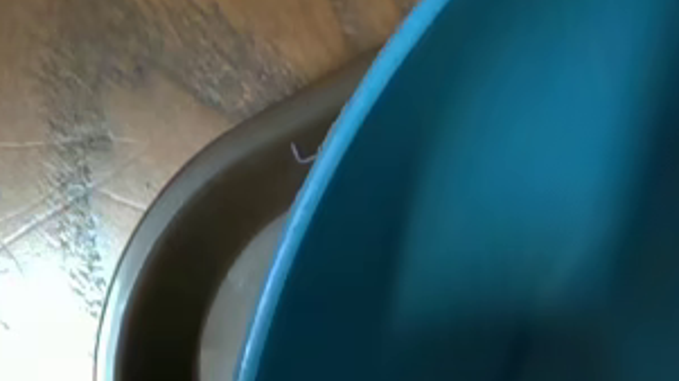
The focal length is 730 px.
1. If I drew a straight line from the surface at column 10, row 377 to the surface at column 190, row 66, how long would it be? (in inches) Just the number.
3
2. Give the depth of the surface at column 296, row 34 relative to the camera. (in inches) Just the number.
5
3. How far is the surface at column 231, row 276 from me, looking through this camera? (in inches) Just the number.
5
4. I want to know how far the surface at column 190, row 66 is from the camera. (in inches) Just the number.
5
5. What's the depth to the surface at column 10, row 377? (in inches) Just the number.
5
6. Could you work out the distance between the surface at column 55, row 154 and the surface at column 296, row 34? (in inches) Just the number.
2
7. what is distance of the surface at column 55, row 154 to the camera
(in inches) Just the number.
5
